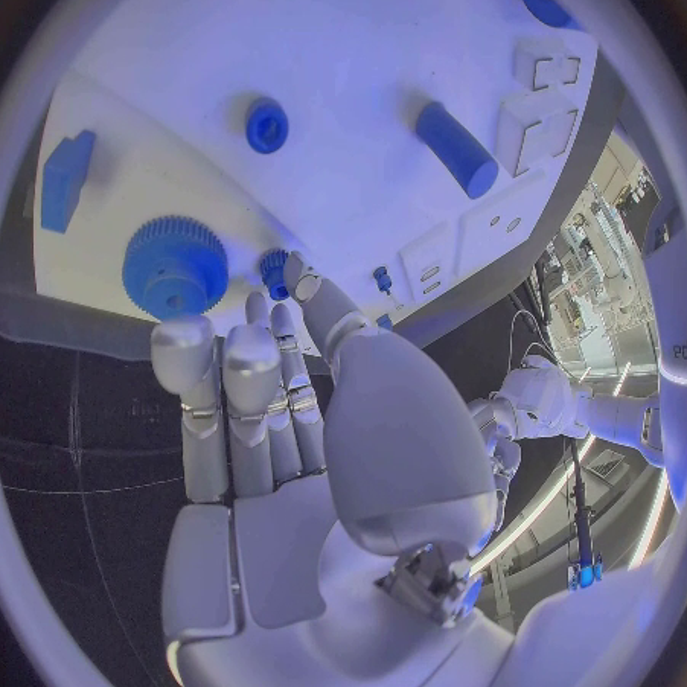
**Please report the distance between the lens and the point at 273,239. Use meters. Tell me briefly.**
It's about 0.114 metres away.

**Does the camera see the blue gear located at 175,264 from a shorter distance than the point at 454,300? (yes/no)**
Yes

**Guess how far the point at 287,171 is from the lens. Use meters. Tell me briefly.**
About 0.072 metres from the camera.

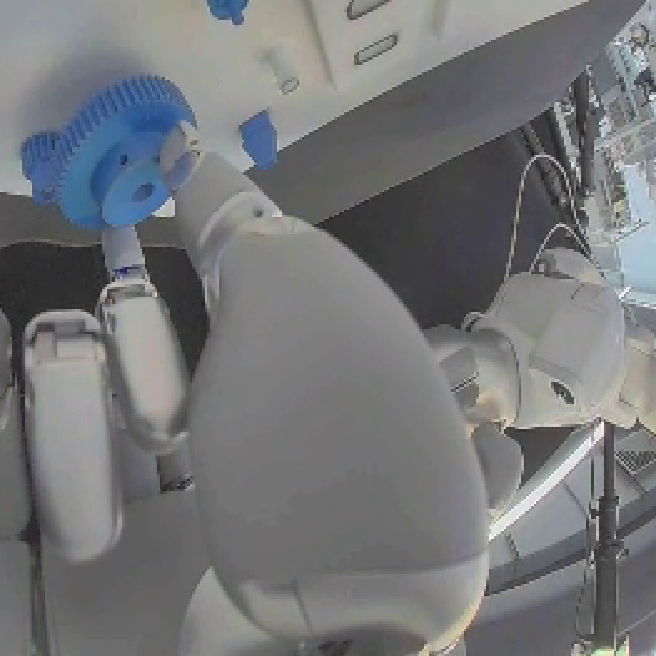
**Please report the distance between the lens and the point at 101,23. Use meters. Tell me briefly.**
It's about 0.071 metres away.

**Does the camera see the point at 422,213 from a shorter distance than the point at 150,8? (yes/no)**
No

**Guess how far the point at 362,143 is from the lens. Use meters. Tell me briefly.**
About 0.316 metres from the camera.

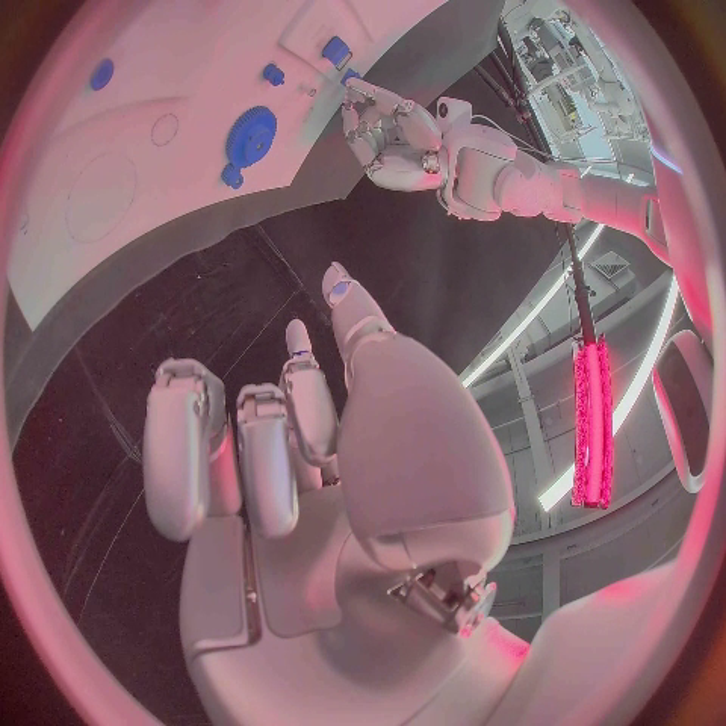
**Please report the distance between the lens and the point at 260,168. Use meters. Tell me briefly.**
It's about 0.214 metres away.

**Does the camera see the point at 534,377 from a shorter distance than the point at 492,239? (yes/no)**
No

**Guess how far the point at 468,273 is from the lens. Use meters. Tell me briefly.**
About 1.013 metres from the camera.

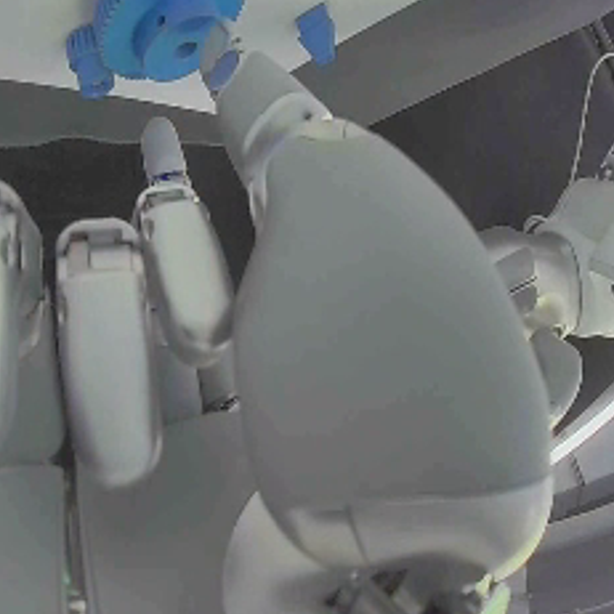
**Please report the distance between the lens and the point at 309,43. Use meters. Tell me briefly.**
It's about 0.173 metres away.

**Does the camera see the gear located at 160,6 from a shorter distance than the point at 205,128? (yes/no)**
Yes

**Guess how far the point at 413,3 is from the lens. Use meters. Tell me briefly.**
About 0.203 metres from the camera.

